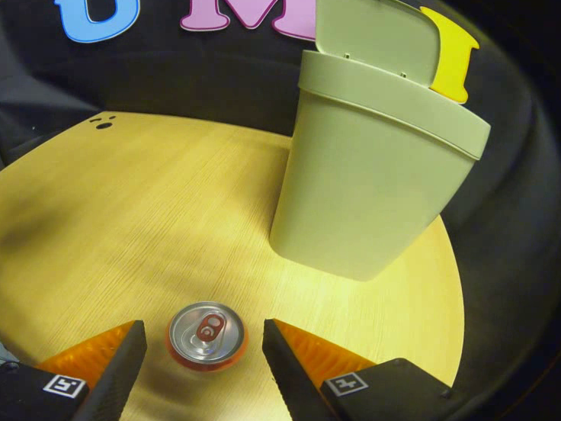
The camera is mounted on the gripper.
Give the pixel coordinates of a wood-grain tabletop. Write "unknown" for anything that's not in the picture.
Answer: column 110, row 200
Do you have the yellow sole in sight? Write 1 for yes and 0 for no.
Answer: 0
